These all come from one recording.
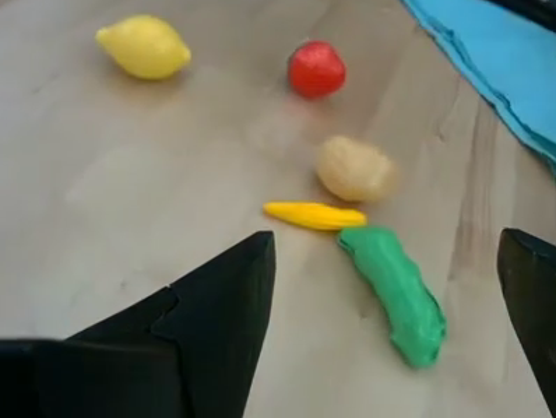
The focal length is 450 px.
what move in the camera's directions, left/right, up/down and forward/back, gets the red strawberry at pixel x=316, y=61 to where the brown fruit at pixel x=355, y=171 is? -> right 0.028 m, down 0.085 m, back 0.051 m
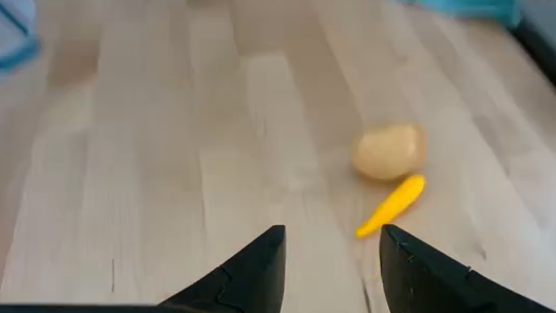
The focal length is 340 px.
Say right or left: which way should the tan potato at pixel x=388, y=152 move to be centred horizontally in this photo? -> left
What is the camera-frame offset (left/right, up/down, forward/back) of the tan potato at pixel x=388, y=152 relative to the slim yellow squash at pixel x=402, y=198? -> left 0.010 m, up 0.033 m, back 0.001 m
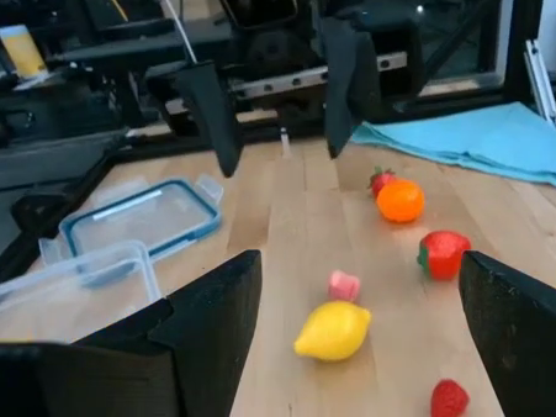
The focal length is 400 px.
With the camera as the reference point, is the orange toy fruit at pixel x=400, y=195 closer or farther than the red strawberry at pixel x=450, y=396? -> farther
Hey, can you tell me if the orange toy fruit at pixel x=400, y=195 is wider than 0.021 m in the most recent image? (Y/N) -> Y
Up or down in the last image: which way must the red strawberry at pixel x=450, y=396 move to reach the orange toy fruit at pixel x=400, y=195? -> up
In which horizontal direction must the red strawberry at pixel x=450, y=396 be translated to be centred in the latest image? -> left
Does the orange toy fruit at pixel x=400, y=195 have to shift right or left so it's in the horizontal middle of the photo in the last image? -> left
